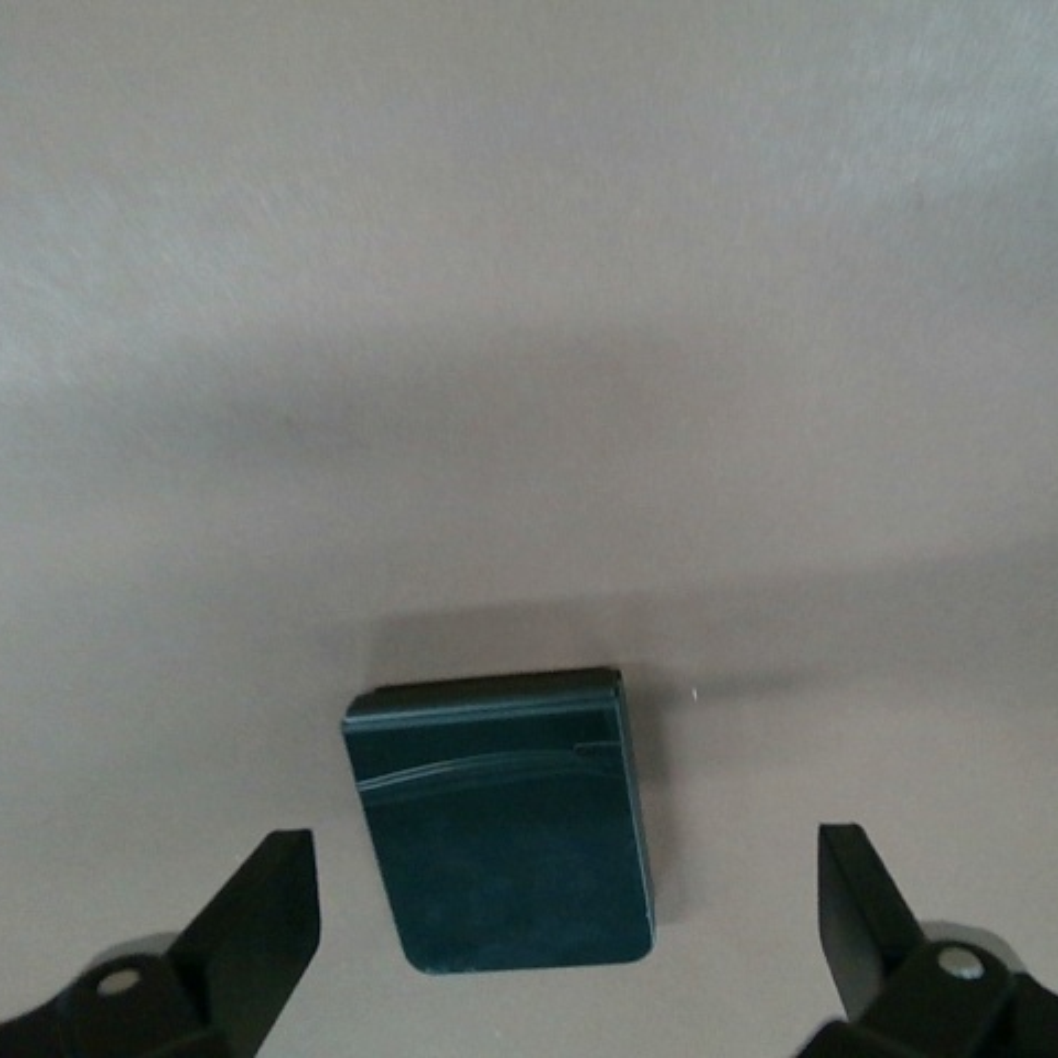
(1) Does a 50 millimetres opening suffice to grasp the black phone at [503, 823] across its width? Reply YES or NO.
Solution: NO
